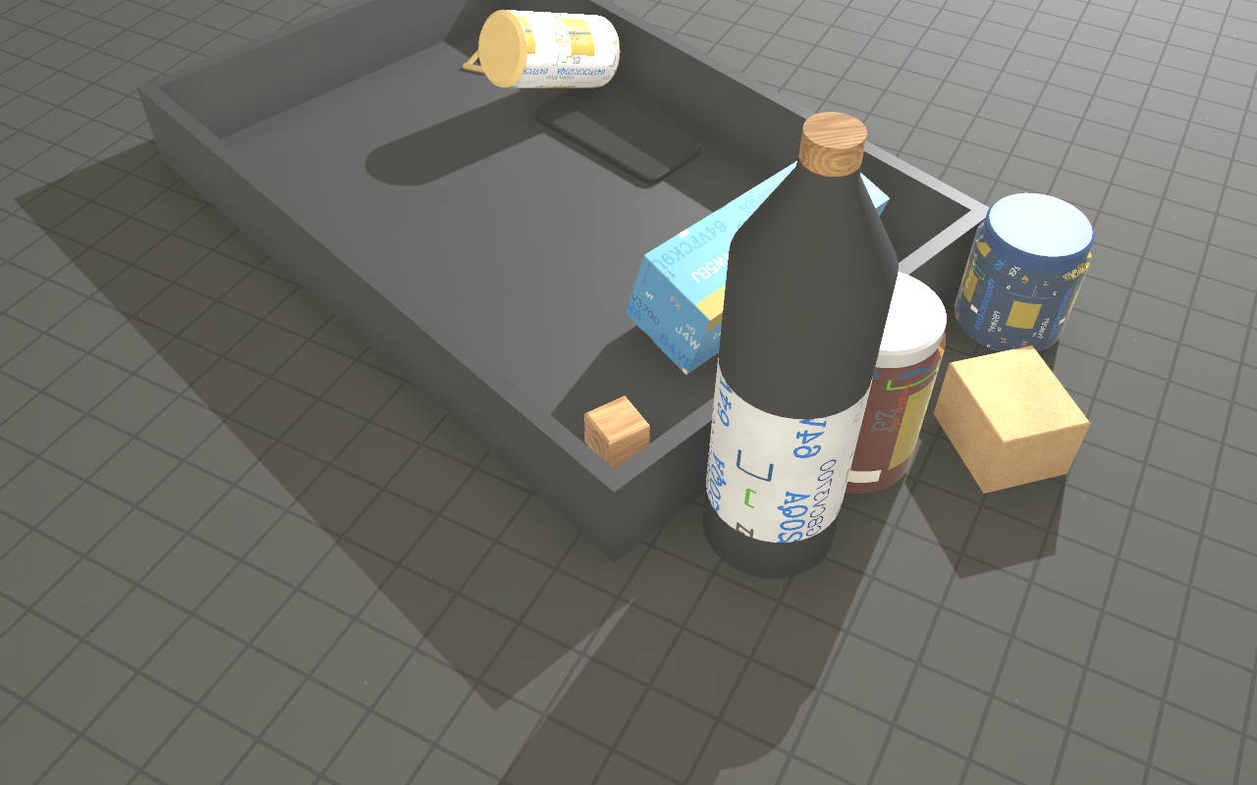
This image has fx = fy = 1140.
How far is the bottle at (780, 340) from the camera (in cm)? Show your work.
Physical size ≈ 8.4 cm
Opposite edges: (722, 326), (875, 363)
Apparent size = √((875 - 722)² + (363 - 326)²) = 157 px
Distance from the camera = focal length · physical size / apparent size = 1140 · 8.4 / 157 = 61.0 cm
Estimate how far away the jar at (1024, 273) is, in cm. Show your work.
Physical size ≈ 8.0 cm
Opposite edges: (969, 255), (1077, 291)
Apparent size = √((1077 - 969)² + (291 - 255)²) = 114 px
Distance from the camera = focal length · physical size / apparent size = 1140 · 8.0 / 114 = 80.0 cm
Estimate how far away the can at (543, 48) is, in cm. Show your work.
Physical size ≈ 13.1 cm
Opposite edges: (478, 48), (619, 48)
Apparent size = 619 - 478 = 141 px
Distance from the camera = focal length · physical size / apparent size = 1140 · 13.1 / 141 = 105.9 cm
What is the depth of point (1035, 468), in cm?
78.0
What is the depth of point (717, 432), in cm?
67.8
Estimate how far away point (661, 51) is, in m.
1.051
